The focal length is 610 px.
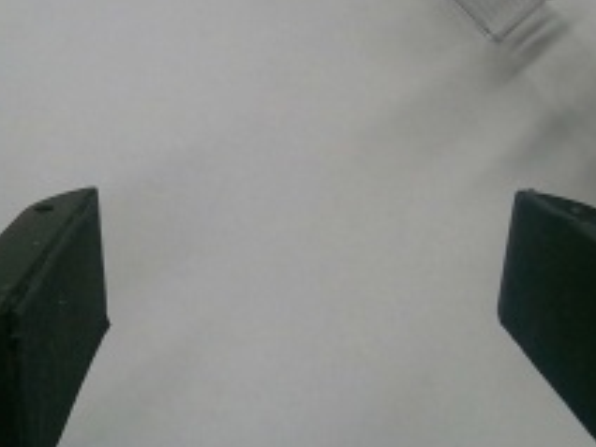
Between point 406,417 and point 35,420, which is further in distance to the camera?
point 406,417

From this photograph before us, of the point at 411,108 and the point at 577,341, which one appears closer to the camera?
the point at 577,341

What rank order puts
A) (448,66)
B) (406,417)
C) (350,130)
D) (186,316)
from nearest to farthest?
1. (186,316)
2. (406,417)
3. (350,130)
4. (448,66)

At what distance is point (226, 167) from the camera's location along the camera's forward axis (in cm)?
22.4

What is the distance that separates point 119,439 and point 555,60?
34.6 centimetres

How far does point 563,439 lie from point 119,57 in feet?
0.735

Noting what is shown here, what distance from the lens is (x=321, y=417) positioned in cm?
19.6

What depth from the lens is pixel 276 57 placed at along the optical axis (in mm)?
268

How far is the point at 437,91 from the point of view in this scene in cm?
31.4

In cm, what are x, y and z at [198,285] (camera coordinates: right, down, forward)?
(-3.3, 2.0, 19.6)

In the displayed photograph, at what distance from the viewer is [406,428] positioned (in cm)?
21.0

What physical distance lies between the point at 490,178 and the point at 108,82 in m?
0.183

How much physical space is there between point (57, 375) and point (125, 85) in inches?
6.37

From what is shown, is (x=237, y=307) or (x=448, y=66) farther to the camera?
(x=448, y=66)

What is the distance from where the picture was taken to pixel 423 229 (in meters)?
0.261

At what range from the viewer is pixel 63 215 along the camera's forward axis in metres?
0.087

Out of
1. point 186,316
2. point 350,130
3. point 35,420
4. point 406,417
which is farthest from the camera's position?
point 350,130

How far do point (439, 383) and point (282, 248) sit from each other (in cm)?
7.5

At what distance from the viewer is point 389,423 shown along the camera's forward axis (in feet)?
0.682

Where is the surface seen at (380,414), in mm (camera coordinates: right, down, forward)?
(27, 64, 208)

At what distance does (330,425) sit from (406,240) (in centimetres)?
8.7

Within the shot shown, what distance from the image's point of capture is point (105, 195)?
0.194 metres

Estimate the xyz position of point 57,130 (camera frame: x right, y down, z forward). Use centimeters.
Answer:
(-8.0, -3.1, 19.7)
